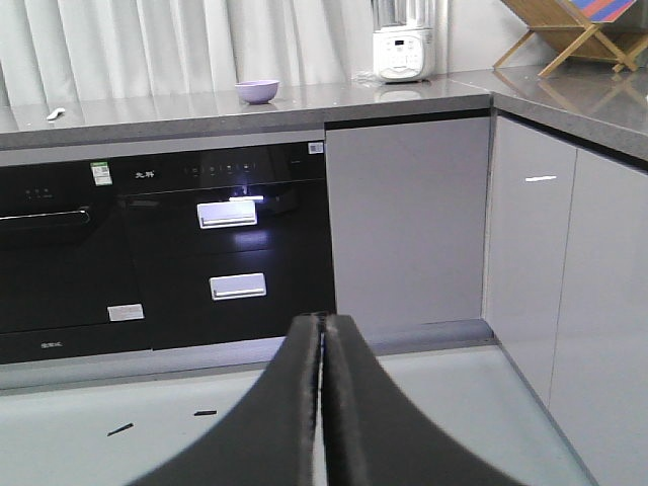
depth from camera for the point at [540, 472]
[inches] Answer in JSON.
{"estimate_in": 46.6}
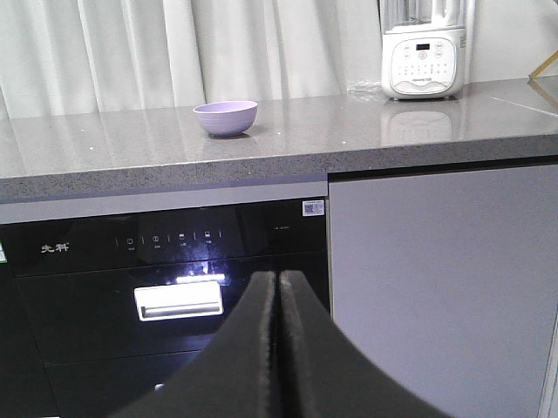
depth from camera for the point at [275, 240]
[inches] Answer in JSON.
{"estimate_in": 32.0}
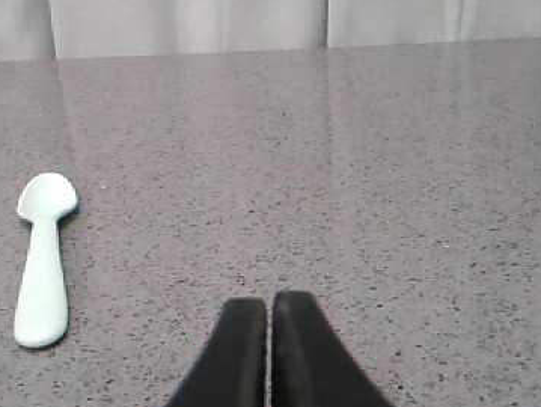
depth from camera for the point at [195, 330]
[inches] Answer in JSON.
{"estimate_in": 12.7}
